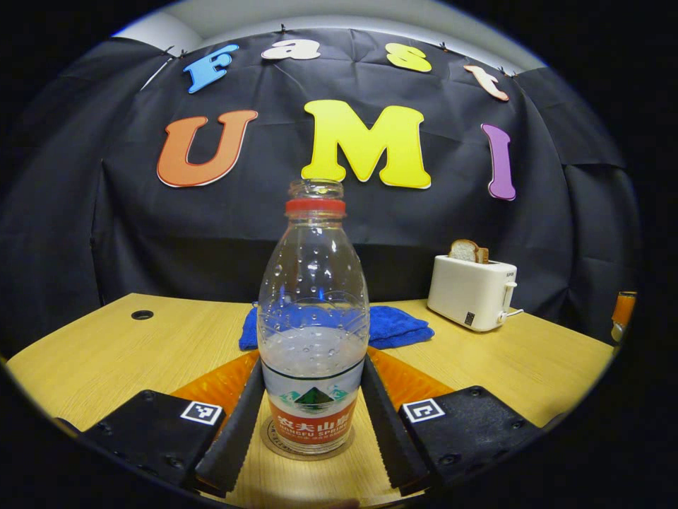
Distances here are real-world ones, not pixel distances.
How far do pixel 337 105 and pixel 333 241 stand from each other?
0.588 metres

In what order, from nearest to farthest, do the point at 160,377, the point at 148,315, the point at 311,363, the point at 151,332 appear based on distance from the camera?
1. the point at 311,363
2. the point at 160,377
3. the point at 151,332
4. the point at 148,315

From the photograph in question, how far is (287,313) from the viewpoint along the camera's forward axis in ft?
0.299

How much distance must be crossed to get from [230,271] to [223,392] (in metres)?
0.468

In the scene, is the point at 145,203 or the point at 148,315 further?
the point at 145,203

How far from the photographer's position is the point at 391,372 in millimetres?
100

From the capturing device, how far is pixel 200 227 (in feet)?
1.518

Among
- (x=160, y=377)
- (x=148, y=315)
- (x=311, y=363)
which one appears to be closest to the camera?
(x=311, y=363)

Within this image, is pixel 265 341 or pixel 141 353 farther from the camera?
pixel 141 353

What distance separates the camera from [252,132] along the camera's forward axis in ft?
1.551

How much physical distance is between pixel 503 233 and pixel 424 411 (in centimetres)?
72.6

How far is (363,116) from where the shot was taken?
19.53 inches

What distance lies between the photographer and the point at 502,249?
57.7cm

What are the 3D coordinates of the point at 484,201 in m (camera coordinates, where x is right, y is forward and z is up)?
(0.451, 0.571, 0.185)

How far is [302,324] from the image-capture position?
0.090 metres

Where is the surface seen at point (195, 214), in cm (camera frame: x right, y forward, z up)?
(-34.4, 45.8, 11.3)

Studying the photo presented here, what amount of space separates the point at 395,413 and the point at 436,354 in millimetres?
304

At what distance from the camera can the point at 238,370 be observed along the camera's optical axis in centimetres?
9.9

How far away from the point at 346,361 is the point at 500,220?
2.364 ft

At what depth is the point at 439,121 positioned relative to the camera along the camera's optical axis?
0.538 metres

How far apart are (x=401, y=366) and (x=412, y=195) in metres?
0.524

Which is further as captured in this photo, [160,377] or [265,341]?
[160,377]

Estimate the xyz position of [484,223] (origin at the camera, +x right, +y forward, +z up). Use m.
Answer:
(0.448, 0.581, 0.110)
